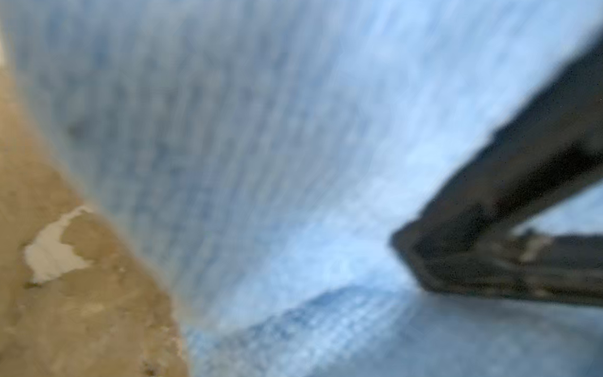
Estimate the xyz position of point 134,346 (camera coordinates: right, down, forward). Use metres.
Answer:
(-0.047, 0.044, 0.112)

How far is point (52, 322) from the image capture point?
0.380 ft

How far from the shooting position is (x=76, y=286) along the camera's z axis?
11.8 centimetres

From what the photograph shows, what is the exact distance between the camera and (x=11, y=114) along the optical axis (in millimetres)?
134

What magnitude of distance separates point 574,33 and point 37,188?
14.3cm

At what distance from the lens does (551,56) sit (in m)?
0.036

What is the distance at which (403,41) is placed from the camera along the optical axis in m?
0.038

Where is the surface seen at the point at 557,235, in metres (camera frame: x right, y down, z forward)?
(0.038, 0.006, 0.046)

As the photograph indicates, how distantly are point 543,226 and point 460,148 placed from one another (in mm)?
18

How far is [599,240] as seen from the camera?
0.145 ft

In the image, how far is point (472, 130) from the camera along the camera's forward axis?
0.133ft

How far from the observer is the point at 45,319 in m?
0.116

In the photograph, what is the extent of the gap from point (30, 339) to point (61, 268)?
0.019 m

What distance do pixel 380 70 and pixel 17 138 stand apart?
132 mm

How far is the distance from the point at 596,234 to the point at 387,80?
38 millimetres

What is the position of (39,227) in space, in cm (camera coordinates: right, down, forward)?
(-7.6, 1.2, 12.3)

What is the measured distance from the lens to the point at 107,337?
0.373 ft

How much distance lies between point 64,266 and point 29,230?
15mm
